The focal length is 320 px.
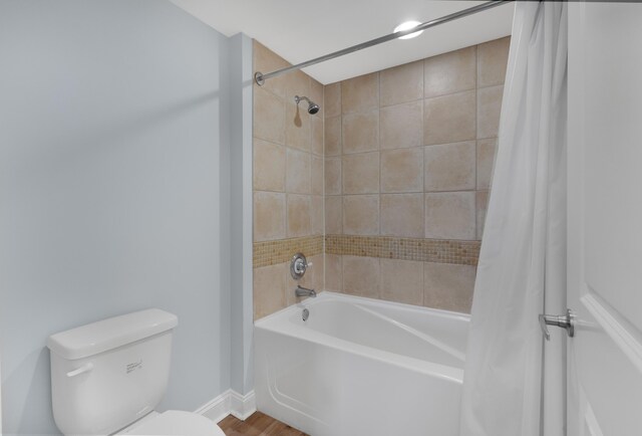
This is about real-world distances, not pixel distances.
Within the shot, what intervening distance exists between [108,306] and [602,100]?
170cm

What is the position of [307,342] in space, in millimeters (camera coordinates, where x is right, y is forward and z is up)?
(-72, 1692, -658)

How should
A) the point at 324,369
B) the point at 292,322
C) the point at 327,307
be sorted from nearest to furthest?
1. the point at 324,369
2. the point at 292,322
3. the point at 327,307

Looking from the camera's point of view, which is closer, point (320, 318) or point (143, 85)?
point (143, 85)

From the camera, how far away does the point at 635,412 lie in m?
0.44

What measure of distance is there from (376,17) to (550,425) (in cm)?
191

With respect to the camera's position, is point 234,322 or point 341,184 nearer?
point 234,322

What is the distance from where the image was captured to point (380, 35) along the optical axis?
184cm

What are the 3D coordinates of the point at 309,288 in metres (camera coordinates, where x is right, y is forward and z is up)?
(-0.09, 2.39, -0.53)

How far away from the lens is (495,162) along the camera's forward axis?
125 cm

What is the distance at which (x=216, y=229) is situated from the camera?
71.2 inches

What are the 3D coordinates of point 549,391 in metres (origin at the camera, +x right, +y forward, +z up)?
(0.77, 1.08, -0.59)

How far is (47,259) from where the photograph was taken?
1160 mm

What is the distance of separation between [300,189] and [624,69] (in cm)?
192

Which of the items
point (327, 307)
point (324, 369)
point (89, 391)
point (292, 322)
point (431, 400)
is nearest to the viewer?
point (89, 391)

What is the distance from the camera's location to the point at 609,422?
54 cm

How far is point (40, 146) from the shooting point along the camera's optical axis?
3.75 ft

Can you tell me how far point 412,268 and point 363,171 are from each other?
79 centimetres

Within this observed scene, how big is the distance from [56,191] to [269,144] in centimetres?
112

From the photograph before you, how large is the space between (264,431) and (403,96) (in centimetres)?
224

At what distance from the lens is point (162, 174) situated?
1.54 meters

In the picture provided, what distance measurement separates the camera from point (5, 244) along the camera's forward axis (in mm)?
1062

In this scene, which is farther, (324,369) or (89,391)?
(324,369)
